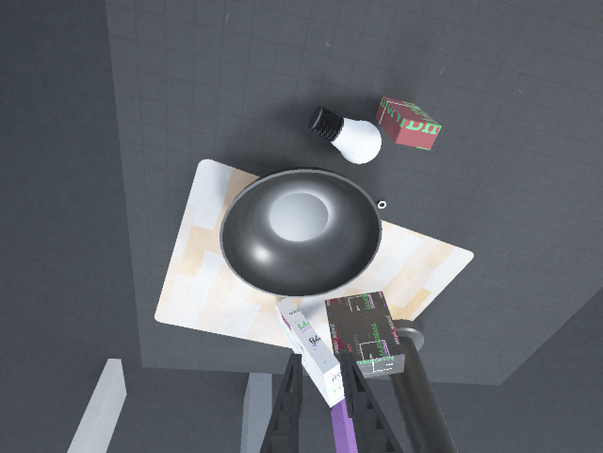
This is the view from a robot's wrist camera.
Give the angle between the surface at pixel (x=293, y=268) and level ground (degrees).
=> 43°
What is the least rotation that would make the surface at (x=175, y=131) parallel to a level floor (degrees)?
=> 0°
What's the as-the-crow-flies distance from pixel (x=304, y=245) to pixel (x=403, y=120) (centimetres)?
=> 20.5 cm
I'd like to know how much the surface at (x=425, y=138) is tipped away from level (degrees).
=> 0°
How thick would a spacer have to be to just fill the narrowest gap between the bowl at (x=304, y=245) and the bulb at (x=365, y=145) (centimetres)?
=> 1.6 cm
